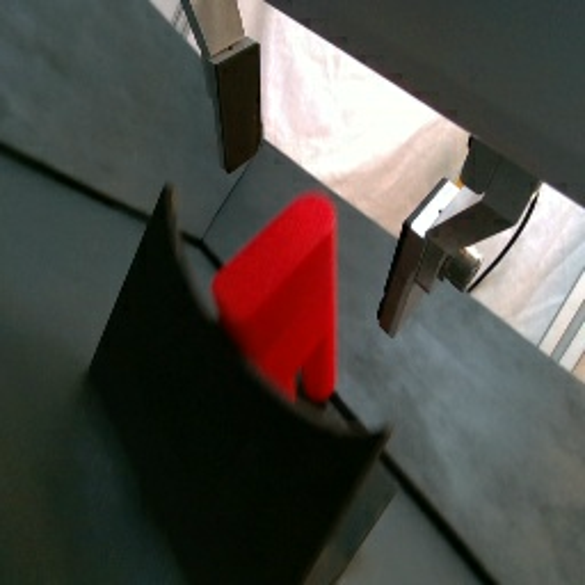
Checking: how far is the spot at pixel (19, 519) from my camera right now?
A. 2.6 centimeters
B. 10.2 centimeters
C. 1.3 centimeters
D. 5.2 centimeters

B

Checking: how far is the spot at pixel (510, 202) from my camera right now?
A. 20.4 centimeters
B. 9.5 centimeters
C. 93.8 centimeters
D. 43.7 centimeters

B

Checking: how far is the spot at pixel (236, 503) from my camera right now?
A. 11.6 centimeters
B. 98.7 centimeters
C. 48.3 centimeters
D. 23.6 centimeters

A

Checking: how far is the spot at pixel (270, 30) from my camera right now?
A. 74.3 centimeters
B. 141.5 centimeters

A

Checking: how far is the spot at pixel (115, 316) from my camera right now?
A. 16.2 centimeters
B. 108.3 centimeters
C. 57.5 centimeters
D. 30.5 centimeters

A

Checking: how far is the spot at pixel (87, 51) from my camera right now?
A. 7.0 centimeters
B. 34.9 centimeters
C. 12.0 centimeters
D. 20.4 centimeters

B

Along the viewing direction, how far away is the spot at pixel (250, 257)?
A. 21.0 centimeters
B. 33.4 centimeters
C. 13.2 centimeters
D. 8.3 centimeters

C

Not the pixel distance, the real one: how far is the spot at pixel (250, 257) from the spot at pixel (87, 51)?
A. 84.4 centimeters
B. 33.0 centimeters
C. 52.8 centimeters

B

